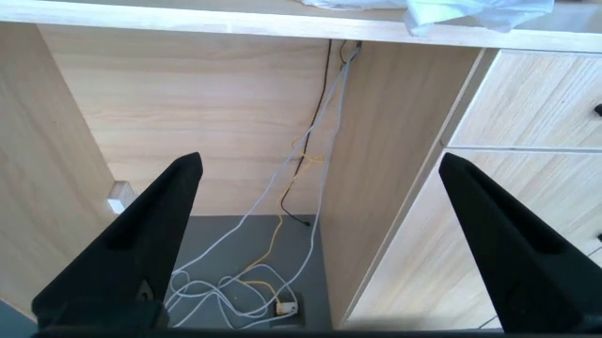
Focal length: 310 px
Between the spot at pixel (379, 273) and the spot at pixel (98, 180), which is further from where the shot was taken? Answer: spot at pixel (98, 180)
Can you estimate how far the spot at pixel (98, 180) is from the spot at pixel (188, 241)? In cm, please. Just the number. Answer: 36.4
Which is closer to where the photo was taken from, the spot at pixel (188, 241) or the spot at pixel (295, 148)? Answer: spot at pixel (295, 148)
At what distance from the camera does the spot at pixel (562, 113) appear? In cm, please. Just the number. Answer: 36.9
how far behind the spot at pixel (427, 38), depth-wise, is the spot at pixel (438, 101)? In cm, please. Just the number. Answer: 10.0
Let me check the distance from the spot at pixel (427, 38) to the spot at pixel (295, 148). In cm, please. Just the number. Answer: 66.0
